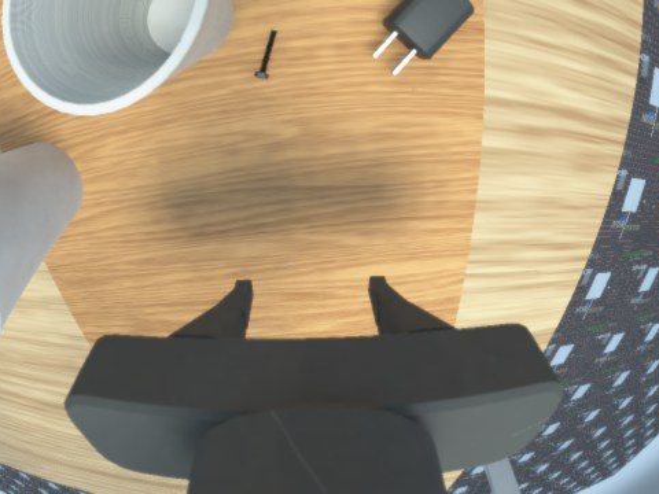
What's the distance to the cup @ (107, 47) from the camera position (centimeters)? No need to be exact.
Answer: Approximately 11 centimetres
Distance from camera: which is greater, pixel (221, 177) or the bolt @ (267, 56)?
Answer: Pixel (221, 177)
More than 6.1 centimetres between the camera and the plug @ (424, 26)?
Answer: Yes
